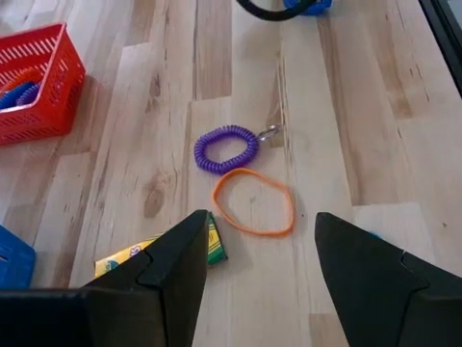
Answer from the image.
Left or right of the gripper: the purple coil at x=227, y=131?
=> I'm going with left.
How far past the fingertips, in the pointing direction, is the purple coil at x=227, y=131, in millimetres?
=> 172 millimetres ahead.
